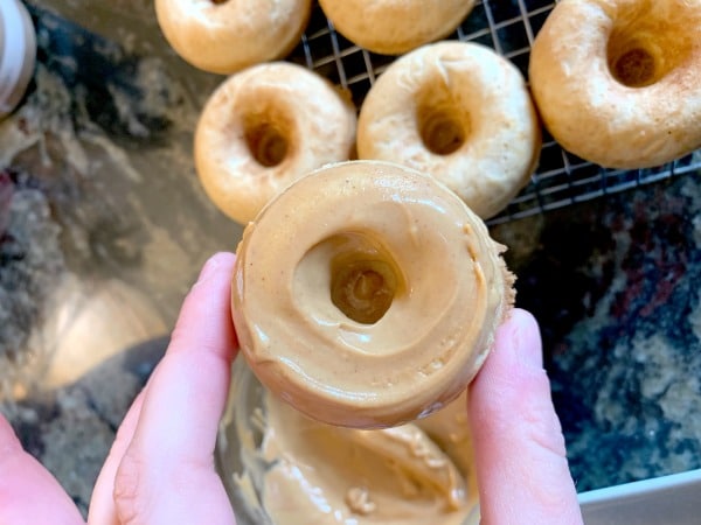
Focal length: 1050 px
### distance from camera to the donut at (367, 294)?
29.4 centimetres

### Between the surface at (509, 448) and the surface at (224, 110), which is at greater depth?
The surface at (224, 110)

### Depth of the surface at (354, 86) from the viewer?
41.1 centimetres

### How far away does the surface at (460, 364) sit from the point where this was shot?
27.5 centimetres

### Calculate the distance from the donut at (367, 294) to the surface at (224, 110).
12.5 centimetres

